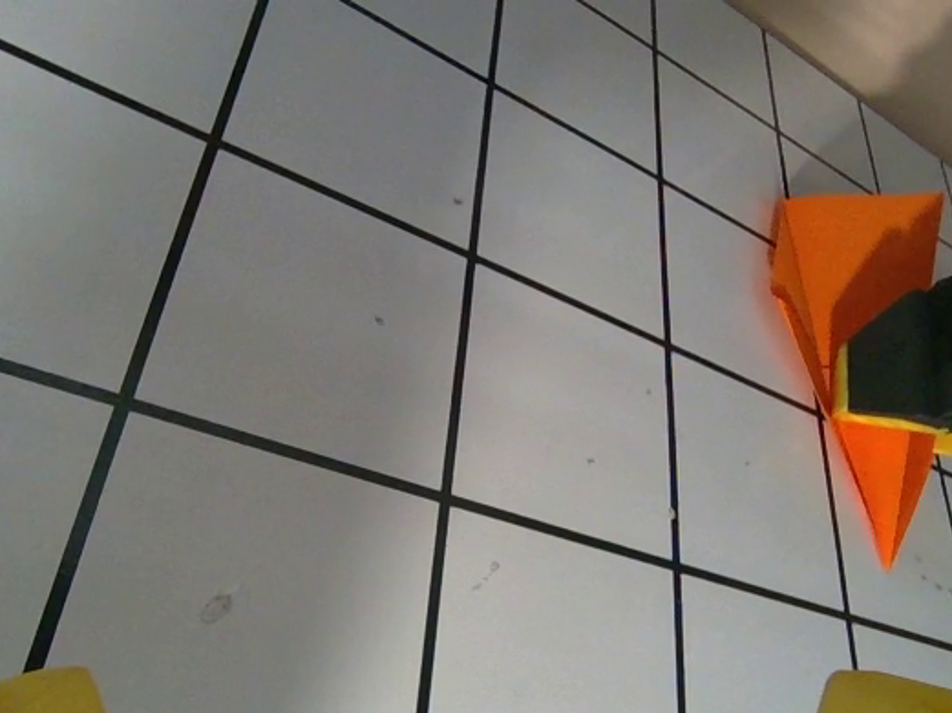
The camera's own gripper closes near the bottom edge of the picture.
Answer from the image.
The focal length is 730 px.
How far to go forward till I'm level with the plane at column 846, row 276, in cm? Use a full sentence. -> Depth-wise, along the approach, the plane at column 846, row 276 lies in front of the fingers by 29 cm.
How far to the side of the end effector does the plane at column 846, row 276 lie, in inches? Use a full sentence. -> The off-center distance of the plane at column 846, row 276 from the gripper centerline is 8 in right.
